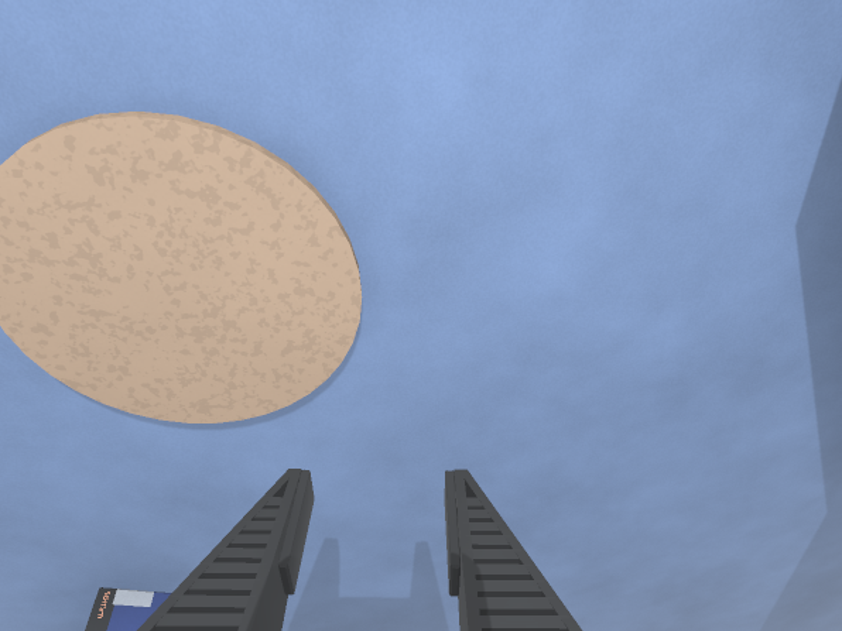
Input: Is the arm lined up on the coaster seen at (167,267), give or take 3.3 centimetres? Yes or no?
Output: No.
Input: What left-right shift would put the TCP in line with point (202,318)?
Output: 5.6 centimetres to the left.
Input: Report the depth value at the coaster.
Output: 14.9 centimetres.
